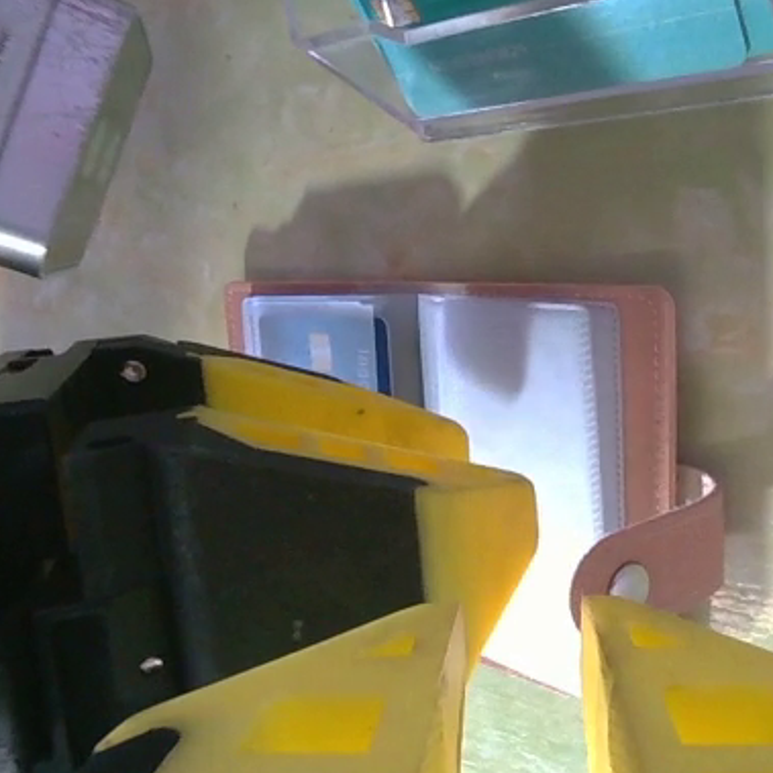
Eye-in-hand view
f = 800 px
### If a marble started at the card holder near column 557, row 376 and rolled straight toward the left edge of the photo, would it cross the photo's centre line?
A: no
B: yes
B: yes

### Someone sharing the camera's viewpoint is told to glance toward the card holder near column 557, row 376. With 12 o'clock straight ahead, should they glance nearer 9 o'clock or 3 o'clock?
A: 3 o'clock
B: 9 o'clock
A: 3 o'clock

